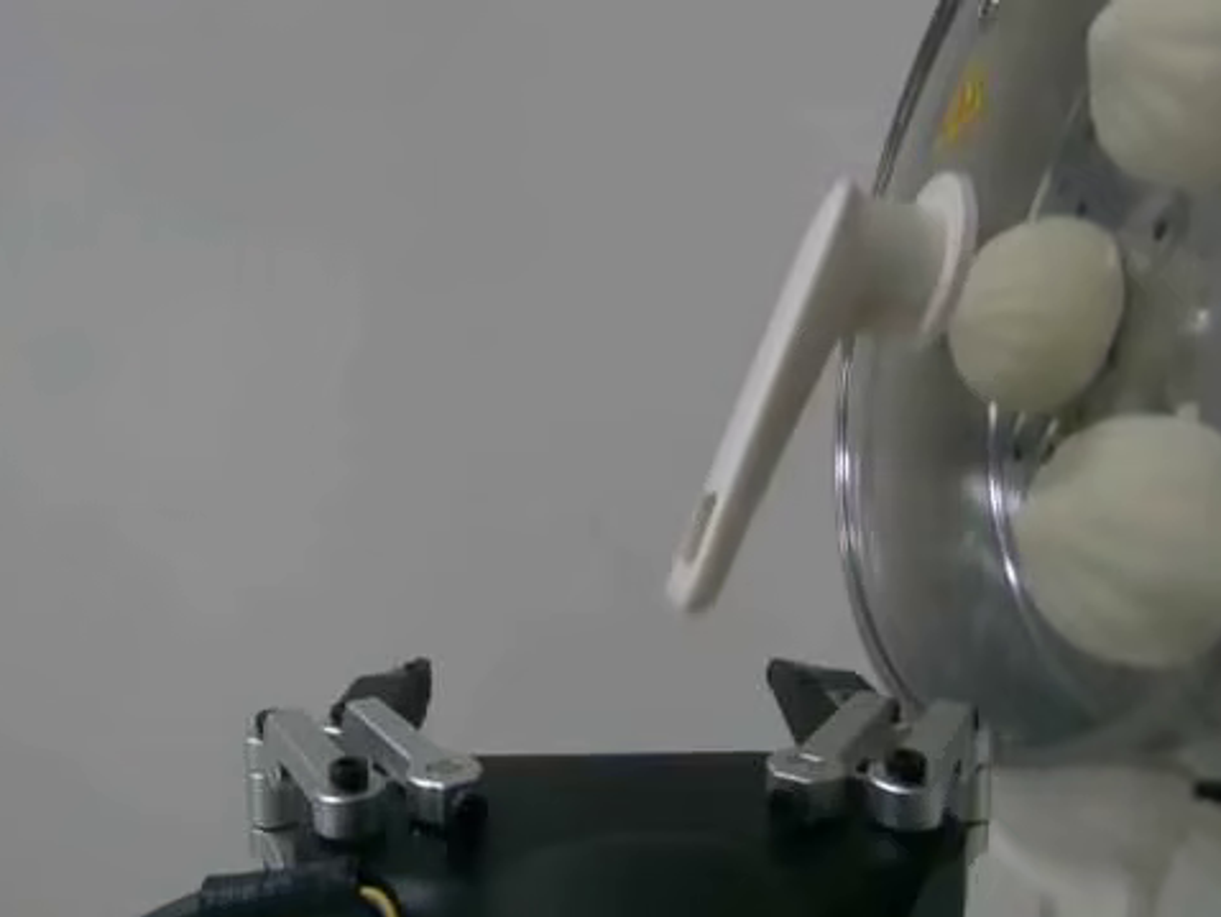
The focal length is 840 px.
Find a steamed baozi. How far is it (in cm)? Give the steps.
Location: (1143, 517)
Edges: (1139, 417), (1139, 665)
Span in pixels = 665 - 417 = 248 px
Physical span: about 7.6 cm
Depth = focal length * physical span / span in pixels = 840 * 7.6 / 248 = 25.7 cm
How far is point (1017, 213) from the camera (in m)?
0.363
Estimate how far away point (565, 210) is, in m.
0.550
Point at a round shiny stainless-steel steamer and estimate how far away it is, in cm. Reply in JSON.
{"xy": [938, 458], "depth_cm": 37.9}
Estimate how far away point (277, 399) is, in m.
0.545
